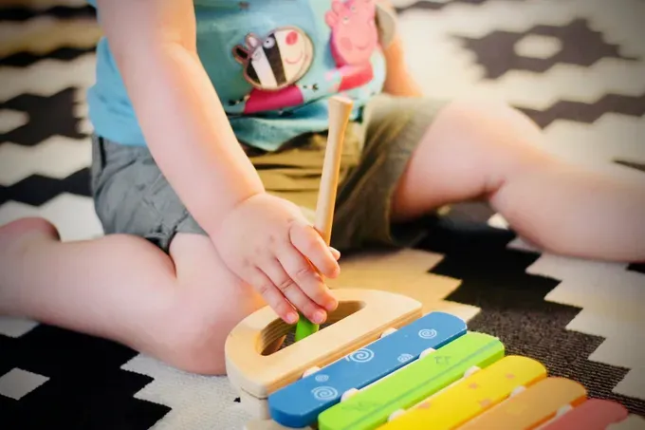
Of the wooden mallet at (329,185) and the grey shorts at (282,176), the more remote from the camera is the grey shorts.
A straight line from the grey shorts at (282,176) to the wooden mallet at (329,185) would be 0.207 meters long.
